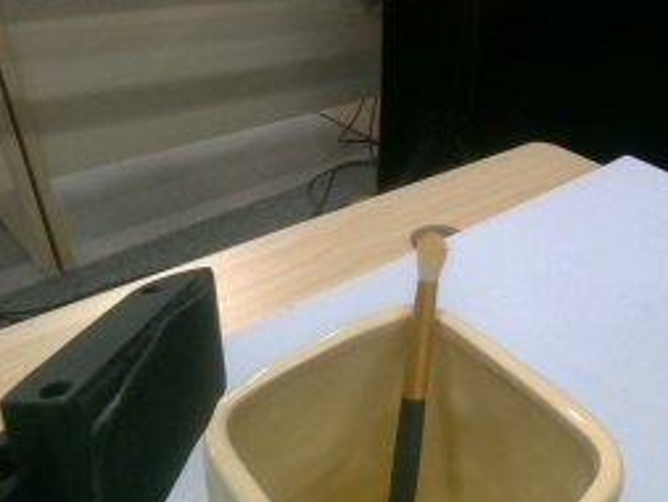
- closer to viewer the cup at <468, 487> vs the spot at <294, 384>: spot at <294, 384>
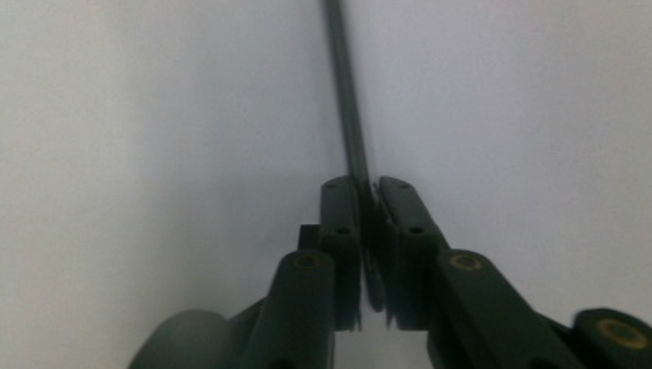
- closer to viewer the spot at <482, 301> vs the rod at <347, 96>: spot at <482, 301>
